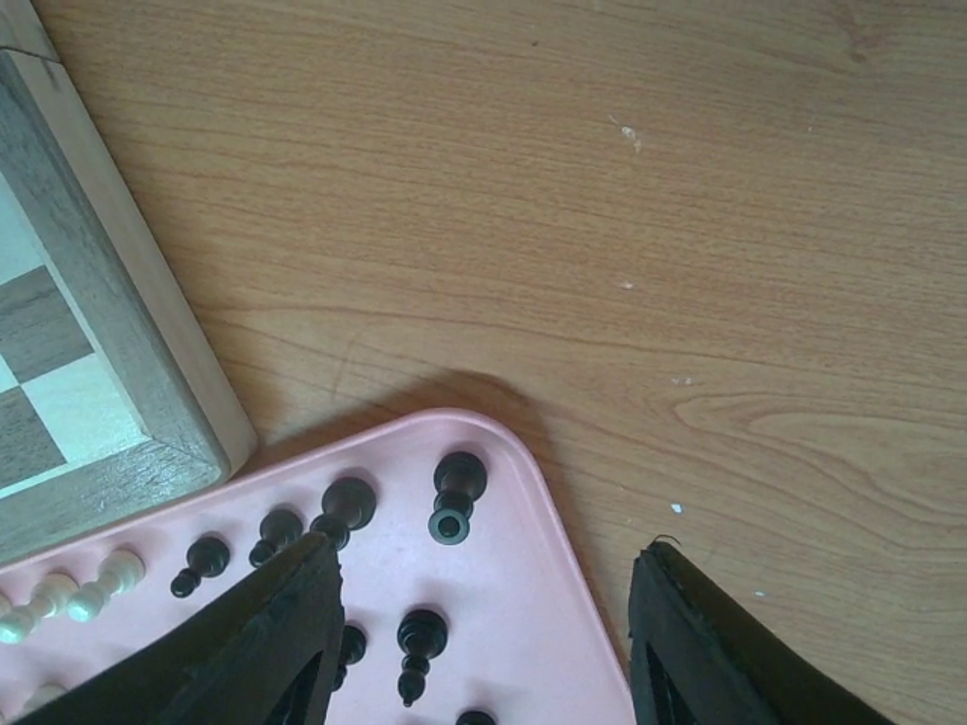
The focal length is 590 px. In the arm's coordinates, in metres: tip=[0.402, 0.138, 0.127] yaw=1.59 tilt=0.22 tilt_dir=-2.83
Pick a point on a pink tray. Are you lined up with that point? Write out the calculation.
Pink tray: pixel (529, 657)
Where the gripper would land: (514, 382)
Offset right in the image ≈ 0.007 m
Offset up in the image ≈ -0.111 m
Image right, in the arm's axes = (cos(yaw), sin(yaw)) = (cos(1.59), sin(1.59)) = (-0.019, 1.000)
Image up, in the arm's axes = (-sin(yaw), cos(yaw)) = (-1.000, -0.019)
Move = offset right × image right + offset up × image up = 0.007 × (-0.019, 1.000) + (-0.111) × (-1.000, -0.019) = (0.111, 0.009) m
Target = tip + move = (0.402, 0.138) + (0.111, 0.009) = (0.513, 0.147) m
Length of the move = √(0.111² + 0.009²) = 0.111 m
Lined up (within 0.02 m)? 0.111 ≥ 0.02, so no
